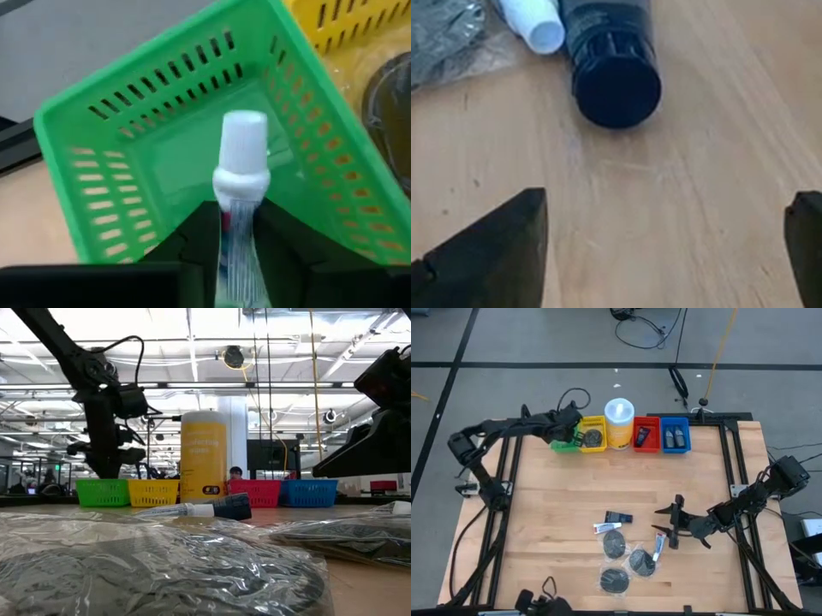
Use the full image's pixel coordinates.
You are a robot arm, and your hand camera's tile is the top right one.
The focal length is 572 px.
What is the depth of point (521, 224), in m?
0.09
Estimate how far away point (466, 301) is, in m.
0.07
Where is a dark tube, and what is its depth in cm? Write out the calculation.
Pixel: (608, 50)
Opposite edges: (567, 56), (652, 46)
Span in the image = sqrt((652 - 567)^2 + (56 - 46)^2) = 86 px
True span: about 3.0 cm
Distance from the camera = focal length * true span / span in the image = 572 * 3.0 / 86 = 20.0 cm
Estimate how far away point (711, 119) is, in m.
0.21
